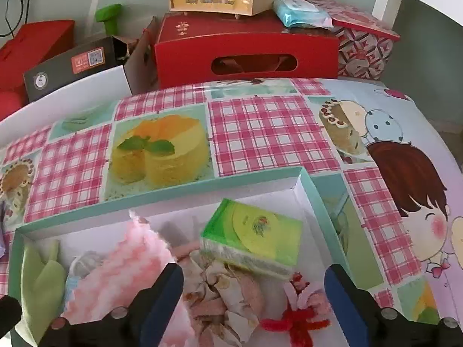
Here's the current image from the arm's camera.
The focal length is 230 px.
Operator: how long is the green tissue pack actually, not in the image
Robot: 0.065 m
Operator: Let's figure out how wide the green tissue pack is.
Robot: 0.044 m
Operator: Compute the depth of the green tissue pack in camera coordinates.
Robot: 0.152 m
